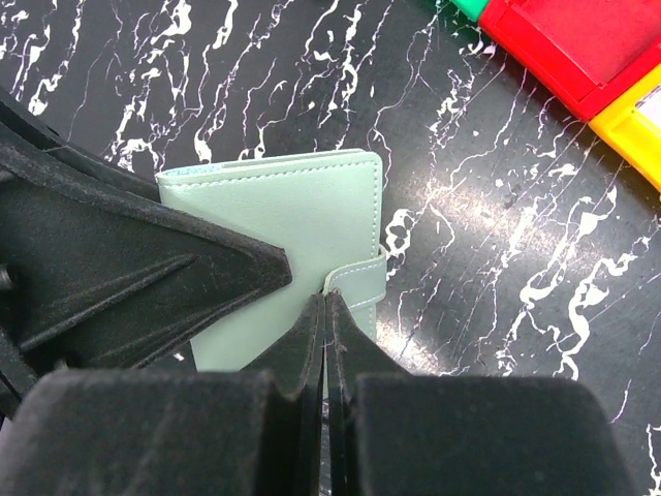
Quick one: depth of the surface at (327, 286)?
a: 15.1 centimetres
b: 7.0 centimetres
a: 15.1 centimetres
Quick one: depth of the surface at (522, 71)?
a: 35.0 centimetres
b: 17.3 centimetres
a: 35.0 centimetres
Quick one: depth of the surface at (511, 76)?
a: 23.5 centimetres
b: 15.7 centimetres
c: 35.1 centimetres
c: 35.1 centimetres
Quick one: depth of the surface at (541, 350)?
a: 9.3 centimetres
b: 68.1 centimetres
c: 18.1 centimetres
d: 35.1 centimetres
d: 35.1 centimetres
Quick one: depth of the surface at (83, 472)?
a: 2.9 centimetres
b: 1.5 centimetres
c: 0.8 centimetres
a: 2.9 centimetres
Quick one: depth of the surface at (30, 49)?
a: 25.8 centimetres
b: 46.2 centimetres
b: 46.2 centimetres
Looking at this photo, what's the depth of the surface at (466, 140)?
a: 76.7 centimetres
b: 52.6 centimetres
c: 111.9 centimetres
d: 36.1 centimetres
d: 36.1 centimetres
